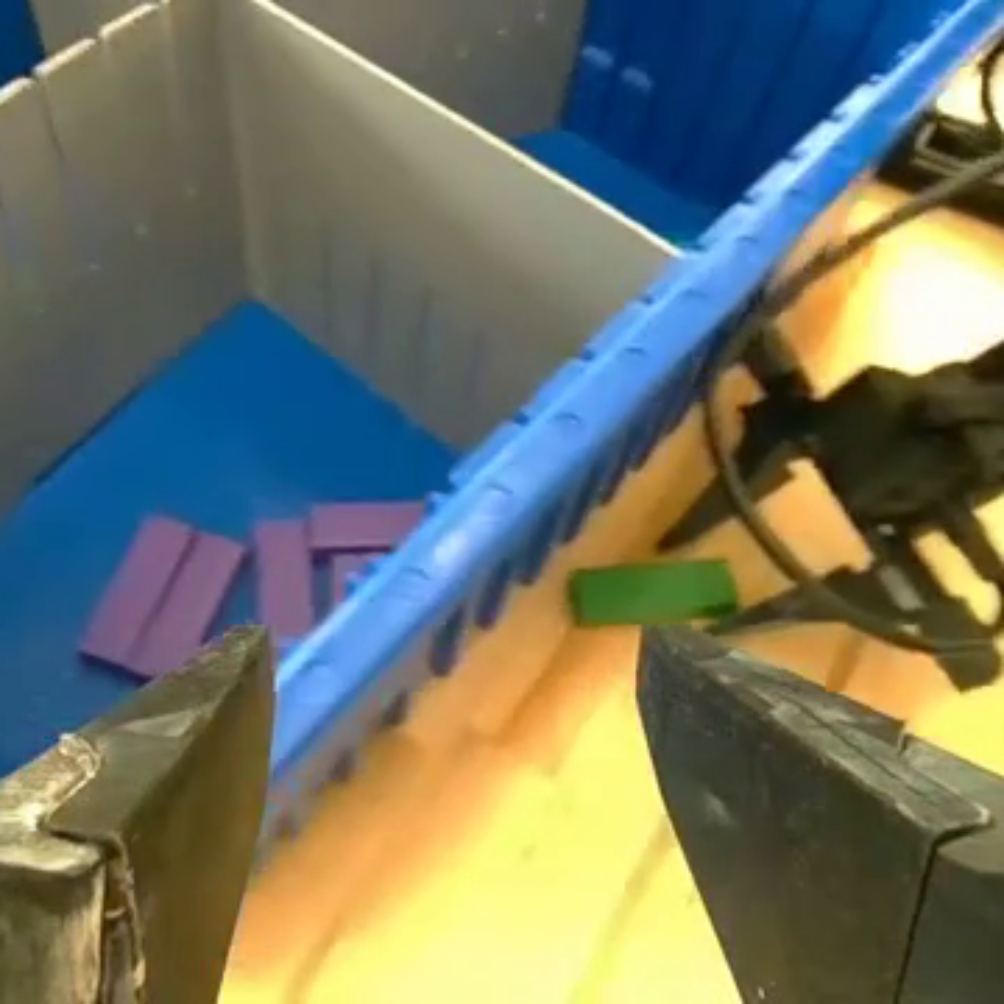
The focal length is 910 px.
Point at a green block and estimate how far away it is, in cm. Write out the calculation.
Pixel: (679, 589)
Opposite edges: (570, 598), (734, 589)
Span in pixels = √((734 − 570)² + (598 − 589)²) = 164 px
True span ≈ 7.9 cm
Distance from the camera = focal length × true span / span in pixels = 910 × 7.9 / 164 = 43.8 cm
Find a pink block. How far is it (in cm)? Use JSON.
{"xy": [177, 628], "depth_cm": 41.0}
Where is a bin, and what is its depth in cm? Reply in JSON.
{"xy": [252, 277], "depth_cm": 50.5}
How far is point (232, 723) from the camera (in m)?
0.084
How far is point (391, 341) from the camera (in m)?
0.445
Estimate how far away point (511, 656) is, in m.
0.417
